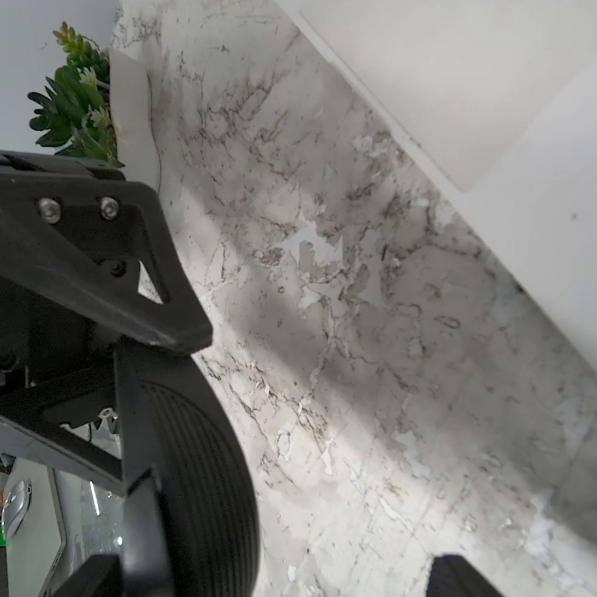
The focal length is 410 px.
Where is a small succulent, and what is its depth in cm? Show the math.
Position in the image: (76, 102)
Edges: (32, 100), (108, 92)
Apparent size = √((108 − 32)² + (100 − 92)²) = 76 px
Real size ≈ 6.3 cm
Distance = focal length × real size ÷ apparent size = 410 × 6.3 ÷ 76 = 34.0 cm
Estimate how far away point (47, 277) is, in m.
0.117
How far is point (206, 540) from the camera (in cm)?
8.4
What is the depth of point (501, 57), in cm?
12.3
